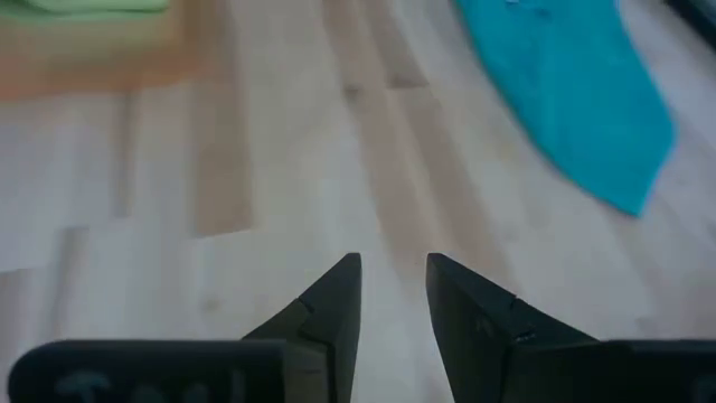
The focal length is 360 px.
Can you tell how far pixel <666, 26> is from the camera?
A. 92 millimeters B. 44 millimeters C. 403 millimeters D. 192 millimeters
C.
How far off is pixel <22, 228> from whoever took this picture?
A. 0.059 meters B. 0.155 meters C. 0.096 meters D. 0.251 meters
D.
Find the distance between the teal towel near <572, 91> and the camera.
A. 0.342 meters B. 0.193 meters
A.
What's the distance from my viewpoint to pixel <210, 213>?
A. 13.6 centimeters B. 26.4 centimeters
B.
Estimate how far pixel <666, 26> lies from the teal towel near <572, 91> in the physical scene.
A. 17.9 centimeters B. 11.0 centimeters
A.
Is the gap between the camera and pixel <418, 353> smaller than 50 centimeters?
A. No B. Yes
B.
